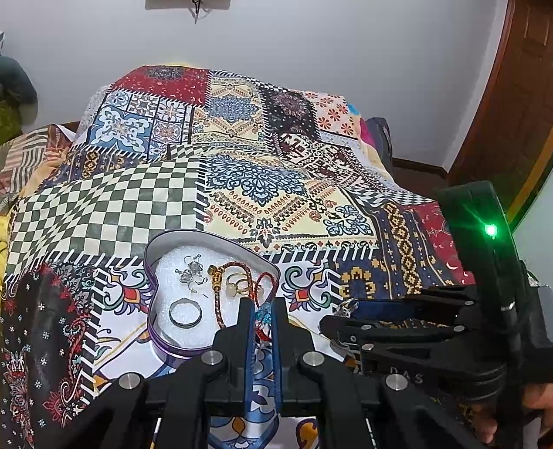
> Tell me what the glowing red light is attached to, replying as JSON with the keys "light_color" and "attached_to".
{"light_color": "green, not red", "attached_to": "the upright black part of the device on the right"}
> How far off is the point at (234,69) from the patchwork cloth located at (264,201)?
1.274 m
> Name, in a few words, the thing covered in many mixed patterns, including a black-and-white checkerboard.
A patchwork-style bed cover
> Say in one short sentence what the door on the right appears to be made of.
The door appears to be made of brown wood.
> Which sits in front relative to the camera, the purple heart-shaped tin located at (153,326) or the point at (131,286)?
the purple heart-shaped tin located at (153,326)
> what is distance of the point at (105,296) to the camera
0.171 m
